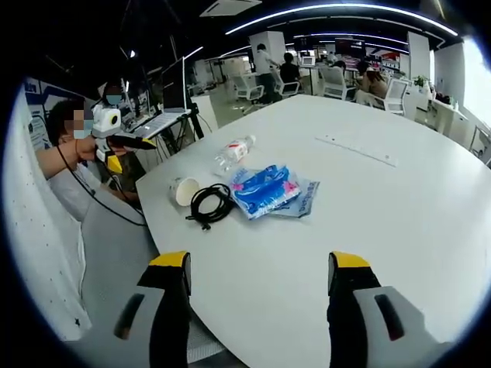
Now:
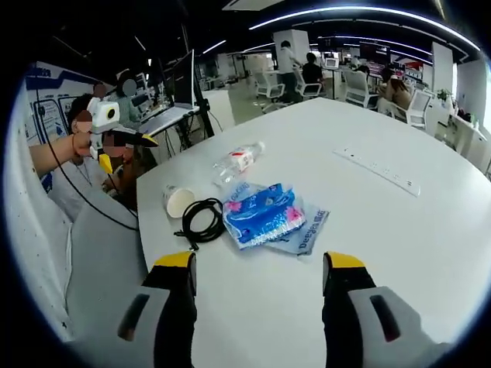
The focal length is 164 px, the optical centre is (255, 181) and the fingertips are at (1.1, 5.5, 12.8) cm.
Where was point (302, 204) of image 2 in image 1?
[296, 178]
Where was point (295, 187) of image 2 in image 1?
[288, 165]
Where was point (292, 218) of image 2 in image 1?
[289, 189]
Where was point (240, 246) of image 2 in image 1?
[249, 216]
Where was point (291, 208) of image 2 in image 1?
[287, 182]
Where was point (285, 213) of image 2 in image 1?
[283, 186]
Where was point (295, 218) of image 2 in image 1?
[291, 190]
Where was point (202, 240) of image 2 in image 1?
[212, 220]
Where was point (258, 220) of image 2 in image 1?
[261, 194]
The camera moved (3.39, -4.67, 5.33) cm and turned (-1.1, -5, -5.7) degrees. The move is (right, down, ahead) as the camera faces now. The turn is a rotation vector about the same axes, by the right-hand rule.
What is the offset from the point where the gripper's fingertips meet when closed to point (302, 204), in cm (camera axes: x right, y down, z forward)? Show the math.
Same point in image 1: (296, 178)
Lens distortion: small
Corrected for the turn = (296, 178) rotated by (1.1, 5, 5.7) degrees = (312, 180)
Shift in y = 180 − 204 = -24 px
Pixels from centre = 180 − 181 = -1 px
Depth = (focal length × move down − pixels from centre × move ahead) / shift = (164 × (-4.67) − (-1) × 5.33) / (-24) = (-765.88 − (-5.33)) / (-24) = -760.55 / (-24) = 31.7 cm
Right of the camera ≈ 9.5 cm
Down from the camera ≈ 4.6 cm
From the fingertips = (right, down, depth) − fingertips = (9.5, 4.6, 31.7) − (1.1, 5.5, 12.8) = (8.4, -0.9, 18.9) cm
Between the fingers? no
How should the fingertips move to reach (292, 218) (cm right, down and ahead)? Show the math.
Same point in image 1: (289, 189)
Lens distortion: small
Corrected for the turn = (289, 189) rotated by (1.1, 5, 5.7) degrees = (303, 190)
Shift in y = 190 − 218 = -28 px
Pixels from centre = 190 − 181 = 9 px
Depth = (focal length × move down − pixels from centre × move ahead) / shift = (164 × (-4.67) − 9 × 5.33) / (-28) = (-765.88 − 47.97) / (-28) = -813.85 / (-28) = 29.1 cm
Right of the camera ≈ 6.9 cm
Down from the camera ≈ 6.8 cm
From the fingertips = (right, down, depth) − fingertips = (6.9, 6.8, 29.1) − (1.1, 5.5, 12.8) = (5.8, 1.3, 16.3) cm
Between the fingers? no
